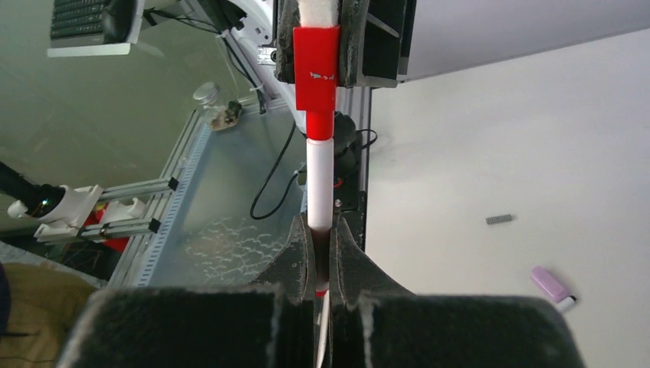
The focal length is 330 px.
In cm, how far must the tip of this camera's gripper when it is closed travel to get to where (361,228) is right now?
44.7

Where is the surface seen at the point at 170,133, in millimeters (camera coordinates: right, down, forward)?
(-787, -252, 1649)

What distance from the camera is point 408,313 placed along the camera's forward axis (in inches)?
1.30

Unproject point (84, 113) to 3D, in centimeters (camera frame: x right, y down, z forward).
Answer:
(-119.7, -34.6, 161.1)

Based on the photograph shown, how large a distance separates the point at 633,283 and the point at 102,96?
6.225ft

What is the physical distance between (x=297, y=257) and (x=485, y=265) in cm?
46.1

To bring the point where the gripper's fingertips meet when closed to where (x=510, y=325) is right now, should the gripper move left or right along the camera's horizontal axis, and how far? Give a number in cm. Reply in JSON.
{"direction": "right", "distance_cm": 2.0}

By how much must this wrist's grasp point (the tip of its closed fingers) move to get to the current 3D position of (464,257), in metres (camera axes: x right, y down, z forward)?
(0.208, 0.094, 0.345)

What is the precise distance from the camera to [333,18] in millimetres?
87

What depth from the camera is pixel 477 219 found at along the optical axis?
52.1cm

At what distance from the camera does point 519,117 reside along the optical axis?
604 millimetres

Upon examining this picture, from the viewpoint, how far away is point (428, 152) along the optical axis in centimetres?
63.2

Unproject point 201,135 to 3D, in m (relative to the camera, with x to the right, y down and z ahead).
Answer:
(-0.366, -0.141, 0.955)

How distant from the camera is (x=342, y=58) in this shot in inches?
3.61

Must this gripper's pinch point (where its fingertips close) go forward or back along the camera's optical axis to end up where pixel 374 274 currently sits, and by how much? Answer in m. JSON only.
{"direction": "back", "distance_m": 0.065}

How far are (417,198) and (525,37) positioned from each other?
0.466 metres

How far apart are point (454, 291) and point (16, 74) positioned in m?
1.997

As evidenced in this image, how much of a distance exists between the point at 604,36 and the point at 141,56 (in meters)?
1.540

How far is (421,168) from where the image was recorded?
617mm

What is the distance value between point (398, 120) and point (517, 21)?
32.8cm

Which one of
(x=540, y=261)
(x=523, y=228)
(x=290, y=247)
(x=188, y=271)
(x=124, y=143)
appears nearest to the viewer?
(x=290, y=247)

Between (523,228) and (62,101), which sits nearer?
(523,228)

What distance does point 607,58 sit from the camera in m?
0.610

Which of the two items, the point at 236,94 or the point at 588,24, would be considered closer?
the point at 588,24

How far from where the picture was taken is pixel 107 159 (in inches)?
71.91

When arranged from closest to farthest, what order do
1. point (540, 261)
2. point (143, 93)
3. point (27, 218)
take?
1. point (540, 261)
2. point (27, 218)
3. point (143, 93)

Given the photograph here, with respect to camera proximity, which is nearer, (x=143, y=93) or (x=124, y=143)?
(x=143, y=93)
